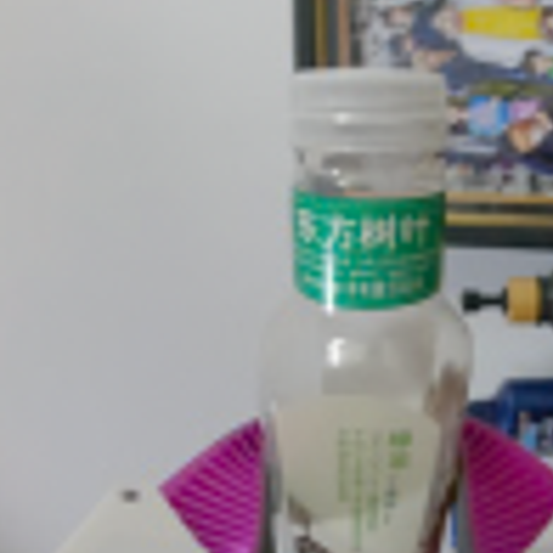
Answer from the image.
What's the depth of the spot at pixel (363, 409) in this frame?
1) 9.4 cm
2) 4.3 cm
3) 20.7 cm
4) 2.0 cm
1
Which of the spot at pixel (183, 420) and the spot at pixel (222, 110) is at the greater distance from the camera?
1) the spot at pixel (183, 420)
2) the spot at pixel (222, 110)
1
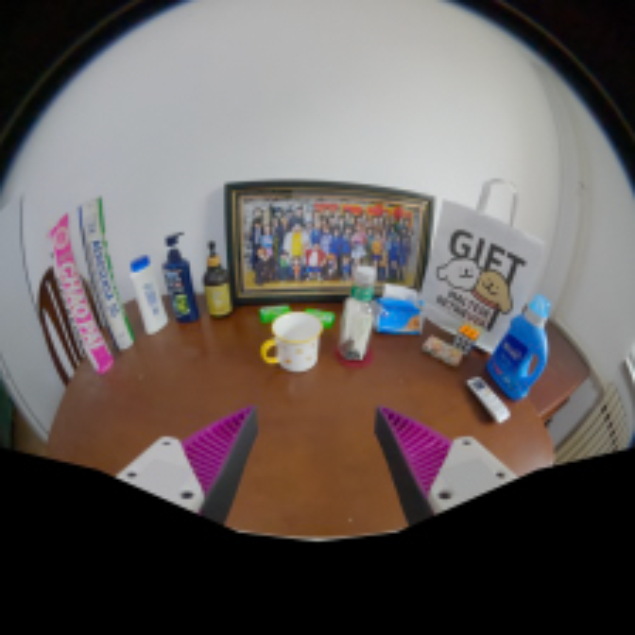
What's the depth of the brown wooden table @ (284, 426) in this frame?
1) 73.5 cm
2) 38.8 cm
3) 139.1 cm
2
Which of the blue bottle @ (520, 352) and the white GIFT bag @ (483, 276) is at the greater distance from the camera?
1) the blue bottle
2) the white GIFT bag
2
